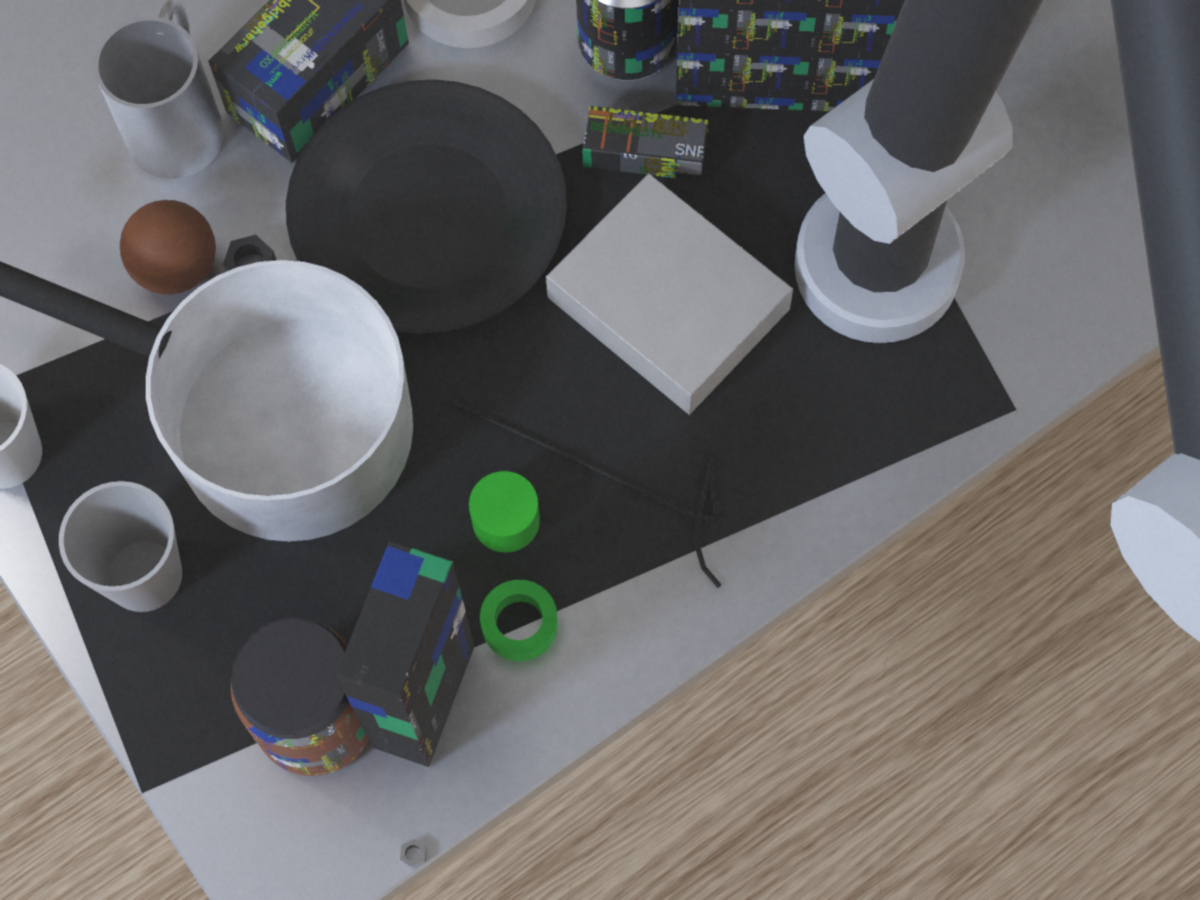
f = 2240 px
Q: What depth would a depth sensor at the camera report for the box at column 669, row 293?
A. 7.26 metres
B. 3.36 metres
C. 0.72 metres
D. 1.55 metres
A: D. 1.55 metres
Q: Can you tell how far the cylinder at column 504, row 511 is from the camera?
A. 2.20 metres
B. 1.50 metres
A: B. 1.50 metres
Q: How far back from the lens is the ball at column 167, row 247?
A. 2.90 metres
B. 1.54 metres
A: B. 1.54 metres
Q: What's the range from the camera to the spot at column 878, row 220?
A. 0.69 metres
B. 1.40 metres
A: B. 1.40 metres
